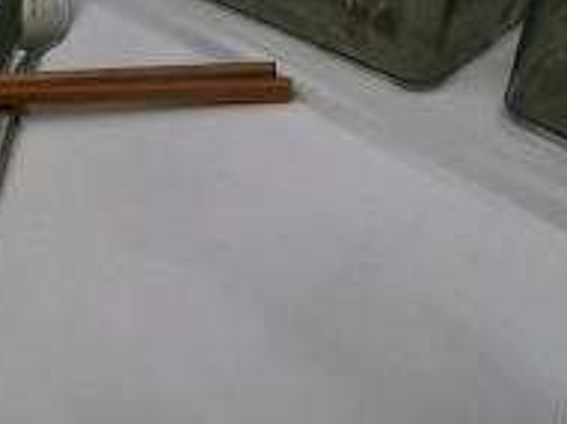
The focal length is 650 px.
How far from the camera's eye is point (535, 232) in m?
0.19

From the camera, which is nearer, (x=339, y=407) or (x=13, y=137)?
(x=339, y=407)

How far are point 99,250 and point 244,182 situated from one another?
0.05 m

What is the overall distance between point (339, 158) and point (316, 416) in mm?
93

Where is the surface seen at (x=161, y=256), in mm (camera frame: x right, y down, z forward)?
(-37, 14, 192)

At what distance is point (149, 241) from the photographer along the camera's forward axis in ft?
0.64

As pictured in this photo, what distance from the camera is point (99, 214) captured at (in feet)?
0.67

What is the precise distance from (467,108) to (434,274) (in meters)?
0.07

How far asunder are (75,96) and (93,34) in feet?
0.20

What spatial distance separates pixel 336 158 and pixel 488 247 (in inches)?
2.22

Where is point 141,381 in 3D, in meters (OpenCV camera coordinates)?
(-0.037, 0.044, 0.162)

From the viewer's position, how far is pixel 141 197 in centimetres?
21.0

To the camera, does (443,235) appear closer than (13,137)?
Yes

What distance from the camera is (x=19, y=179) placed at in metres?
0.22

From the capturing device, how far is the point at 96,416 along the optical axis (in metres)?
0.15

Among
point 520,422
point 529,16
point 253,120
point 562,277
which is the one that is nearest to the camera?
point 520,422

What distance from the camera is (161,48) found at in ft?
0.90

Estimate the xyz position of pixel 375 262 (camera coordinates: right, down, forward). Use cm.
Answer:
(2.5, 1.4, 18.6)

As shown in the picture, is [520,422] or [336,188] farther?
[336,188]

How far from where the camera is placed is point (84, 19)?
0.974 ft

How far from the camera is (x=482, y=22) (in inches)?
9.54

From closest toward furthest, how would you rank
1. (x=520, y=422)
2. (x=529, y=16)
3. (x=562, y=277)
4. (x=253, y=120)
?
(x=520, y=422) → (x=562, y=277) → (x=529, y=16) → (x=253, y=120)

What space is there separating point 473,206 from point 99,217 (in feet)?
0.38
